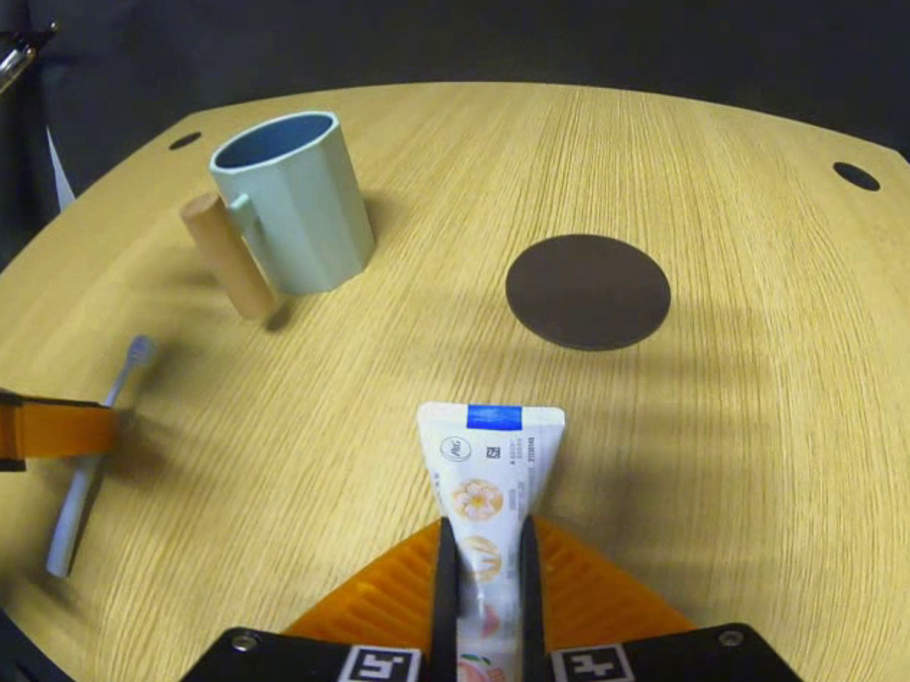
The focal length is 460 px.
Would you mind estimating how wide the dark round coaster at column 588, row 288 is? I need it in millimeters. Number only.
95
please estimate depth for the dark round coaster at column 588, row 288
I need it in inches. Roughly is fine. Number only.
10
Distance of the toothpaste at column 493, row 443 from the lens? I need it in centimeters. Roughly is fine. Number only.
14
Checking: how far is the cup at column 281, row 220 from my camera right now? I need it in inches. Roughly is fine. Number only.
9
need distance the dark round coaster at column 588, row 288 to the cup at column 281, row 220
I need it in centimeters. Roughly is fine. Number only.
18
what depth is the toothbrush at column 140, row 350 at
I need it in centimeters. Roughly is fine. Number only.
26
